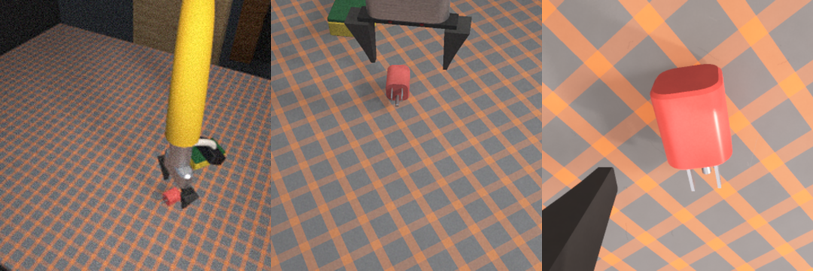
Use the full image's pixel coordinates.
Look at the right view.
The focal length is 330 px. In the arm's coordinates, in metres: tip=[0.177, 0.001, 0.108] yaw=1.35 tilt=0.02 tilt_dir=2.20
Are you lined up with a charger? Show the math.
Charger: at (692, 118)
Where the gripper would land: (729, 133)
Error right in the image ≈ -0.015 m
Error up in the image ≈ 0.012 m
Image right, in the arm's axes = (cos(yaw), sin(yaw)) = (cos(1.35), sin(1.35)) = (0.219, 0.976)
Image up, in the arm's axes = (-sin(yaw), cos(yaw)) = (-0.976, 0.219)
Move = error right × image right + error up × image up = -0.015 × (0.219, 0.976) + 0.012 × (-0.976, 0.219) = (-0.015, -0.012) m
Goal = tip + move = (0.177, 0.001) + (-0.015, -0.012) = (0.162, -0.011) m
Distance to move = √((-0.015)² + (-0.012)²) = 0.019 m
Lined up (within 0.02 m)? 0.019 < 0.02, so yes
